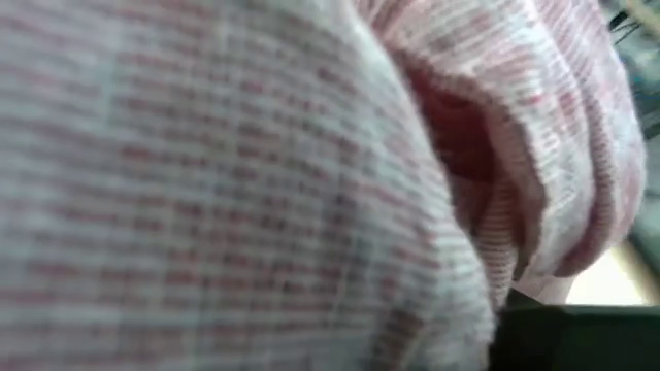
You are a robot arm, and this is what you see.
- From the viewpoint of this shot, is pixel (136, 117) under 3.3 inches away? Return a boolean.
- true
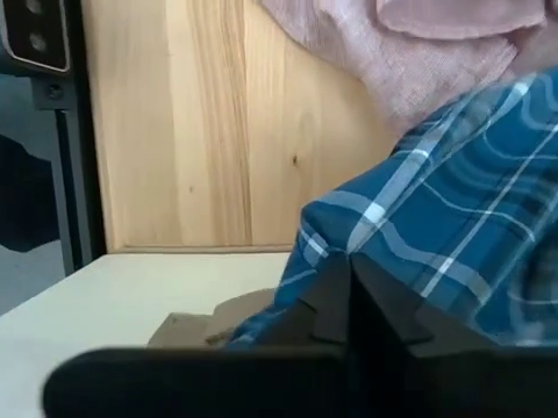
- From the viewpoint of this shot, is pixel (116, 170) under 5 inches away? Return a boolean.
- false
